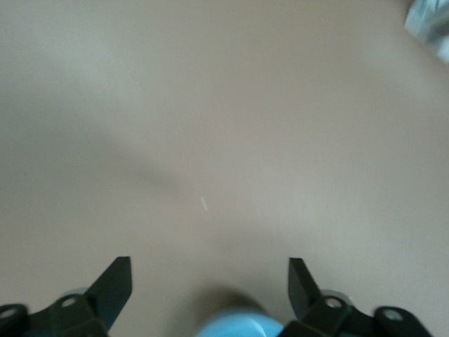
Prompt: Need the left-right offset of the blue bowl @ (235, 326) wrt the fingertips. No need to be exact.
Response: Around 2 centimeters to the right.

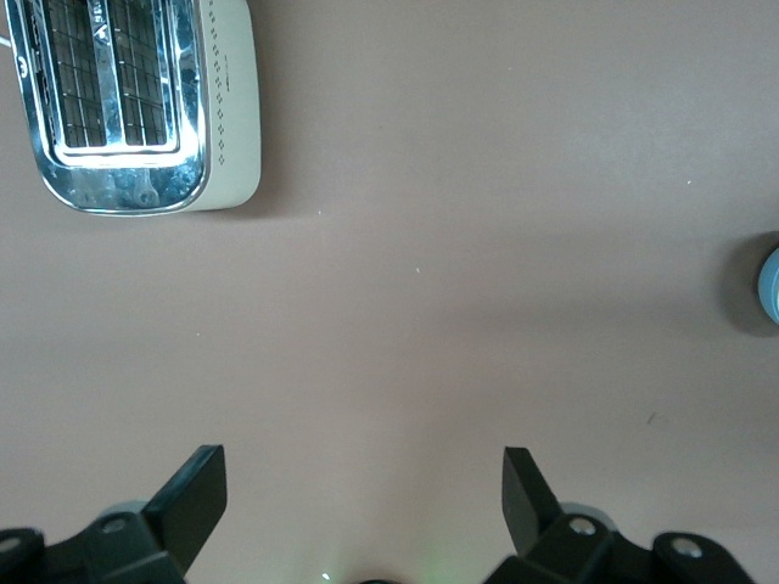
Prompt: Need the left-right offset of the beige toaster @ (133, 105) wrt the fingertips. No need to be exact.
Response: Around 22 centimeters to the left.

